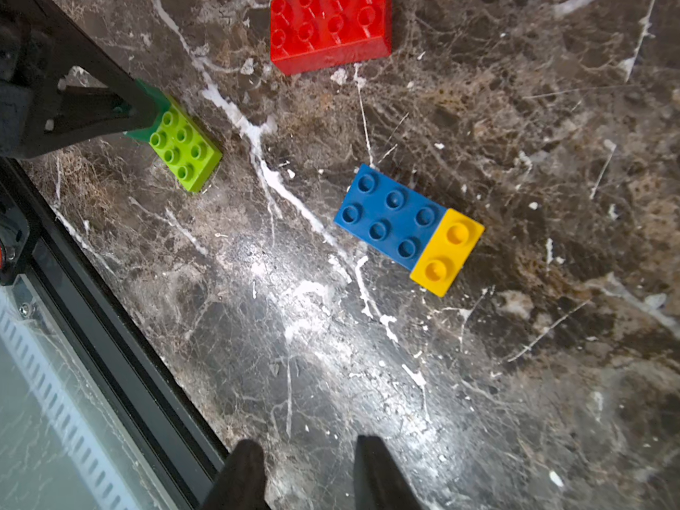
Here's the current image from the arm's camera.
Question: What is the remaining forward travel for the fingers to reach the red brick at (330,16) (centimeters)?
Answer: 14.7

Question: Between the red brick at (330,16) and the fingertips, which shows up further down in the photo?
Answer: the fingertips

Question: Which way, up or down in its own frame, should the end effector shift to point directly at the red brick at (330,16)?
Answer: up

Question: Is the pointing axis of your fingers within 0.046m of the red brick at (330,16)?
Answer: no

